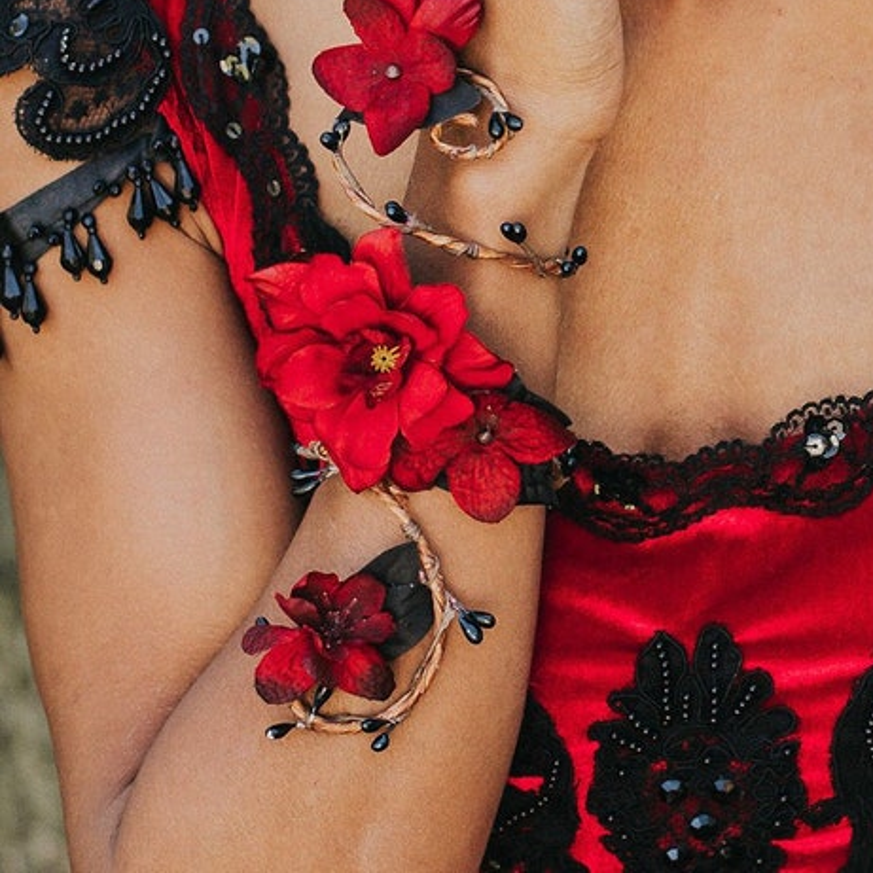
Q: Give your best guess for how wide the black teardrop bead at x=33, y=300 is.
A: In reality, the black teardrop bead at x=33, y=300 is 0.7 centimetres wide.
Q: Determine the length of the black teardrop bead at x=33, y=300.
A: Judging from the image, the black teardrop bead at x=33, y=300 is about 2.4 centimetres long.
Q: Estimate the dark red flower at x=370, y=355's real width, not how big it looks in the image.
A: The span of the dark red flower at x=370, y=355 from edge to edge is 7.7 centimetres.
Q: Please tell me the depth of the dark red flower at x=370, y=355 as seen from the camera.
A: The dark red flower at x=370, y=355 appears at a camera distance of 97.9 centimetres.
